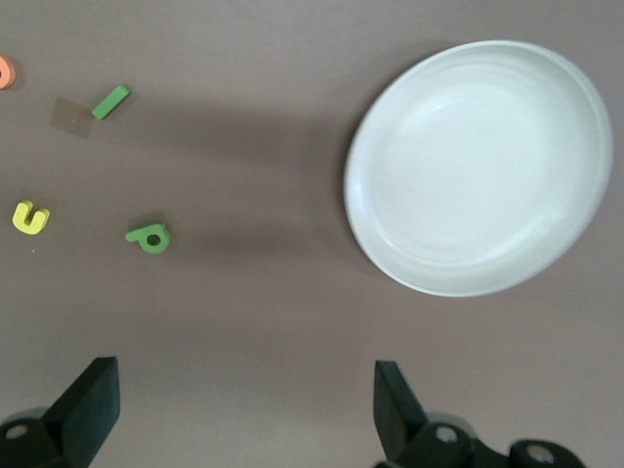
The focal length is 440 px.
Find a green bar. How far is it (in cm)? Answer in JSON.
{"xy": [120, 92], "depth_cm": 31.8}
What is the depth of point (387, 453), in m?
0.130
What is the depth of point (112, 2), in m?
0.304
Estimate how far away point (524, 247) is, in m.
0.356
